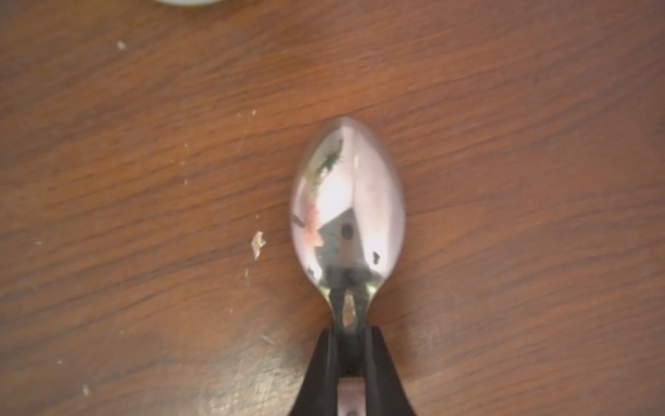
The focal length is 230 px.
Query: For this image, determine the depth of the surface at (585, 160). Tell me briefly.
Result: 0.092 meters.
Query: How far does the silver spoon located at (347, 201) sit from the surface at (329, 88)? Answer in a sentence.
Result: The distance is about 0.043 meters.
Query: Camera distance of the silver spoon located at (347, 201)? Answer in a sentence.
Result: It's 0.079 meters away.
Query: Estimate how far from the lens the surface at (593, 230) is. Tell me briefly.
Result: Looks like 0.094 meters.
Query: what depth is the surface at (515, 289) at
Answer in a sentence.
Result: That's 0.096 meters.
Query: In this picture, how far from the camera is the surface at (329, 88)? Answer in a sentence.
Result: Its depth is about 0.090 meters.
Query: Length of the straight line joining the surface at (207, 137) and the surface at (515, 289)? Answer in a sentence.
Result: I'd say 0.137 meters.
